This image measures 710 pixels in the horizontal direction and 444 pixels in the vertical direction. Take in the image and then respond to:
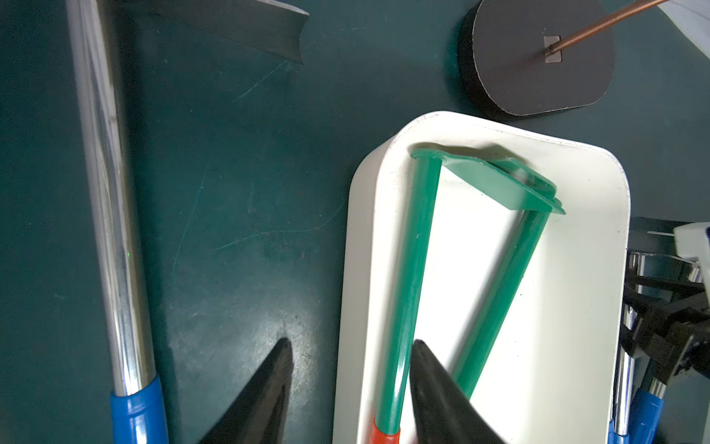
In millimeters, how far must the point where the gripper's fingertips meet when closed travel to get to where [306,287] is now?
121

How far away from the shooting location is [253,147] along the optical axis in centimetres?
19.3

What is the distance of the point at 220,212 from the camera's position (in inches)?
7.38

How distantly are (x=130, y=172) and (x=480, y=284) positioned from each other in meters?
0.31

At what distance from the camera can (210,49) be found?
181mm

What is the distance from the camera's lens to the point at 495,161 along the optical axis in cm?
22.1

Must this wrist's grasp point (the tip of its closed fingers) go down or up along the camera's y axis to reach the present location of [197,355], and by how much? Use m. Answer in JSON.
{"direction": "down", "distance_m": 0.048}

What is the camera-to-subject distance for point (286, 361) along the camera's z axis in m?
0.09

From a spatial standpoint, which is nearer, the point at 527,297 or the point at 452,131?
the point at 452,131

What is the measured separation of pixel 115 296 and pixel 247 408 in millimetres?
146

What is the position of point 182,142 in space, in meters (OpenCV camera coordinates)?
(-0.121, -0.048, 0.178)

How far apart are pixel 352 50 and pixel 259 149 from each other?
0.372 feet

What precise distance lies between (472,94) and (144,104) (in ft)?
0.92

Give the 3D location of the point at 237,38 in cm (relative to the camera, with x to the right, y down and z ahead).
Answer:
(-8.5, -12.4, 18.6)

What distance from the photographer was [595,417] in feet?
0.75

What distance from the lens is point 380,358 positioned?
0.739 ft

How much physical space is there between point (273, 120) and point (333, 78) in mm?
62

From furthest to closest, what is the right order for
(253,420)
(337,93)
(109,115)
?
(337,93)
(109,115)
(253,420)

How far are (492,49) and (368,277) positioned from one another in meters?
0.24

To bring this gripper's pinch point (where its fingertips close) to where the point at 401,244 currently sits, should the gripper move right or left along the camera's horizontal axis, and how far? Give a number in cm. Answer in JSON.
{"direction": "right", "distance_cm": 4.5}

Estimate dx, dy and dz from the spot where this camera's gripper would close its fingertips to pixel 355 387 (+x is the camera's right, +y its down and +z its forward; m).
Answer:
(0.003, 0.055, 0.068)

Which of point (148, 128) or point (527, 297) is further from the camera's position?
point (527, 297)

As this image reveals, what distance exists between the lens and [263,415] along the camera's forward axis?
2.58 inches

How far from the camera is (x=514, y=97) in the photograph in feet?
0.82

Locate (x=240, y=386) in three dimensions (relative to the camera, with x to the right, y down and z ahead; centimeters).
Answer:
(-8.8, 12.8, 19.7)

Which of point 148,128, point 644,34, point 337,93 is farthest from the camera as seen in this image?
point 644,34

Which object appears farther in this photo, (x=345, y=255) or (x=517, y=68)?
(x=517, y=68)
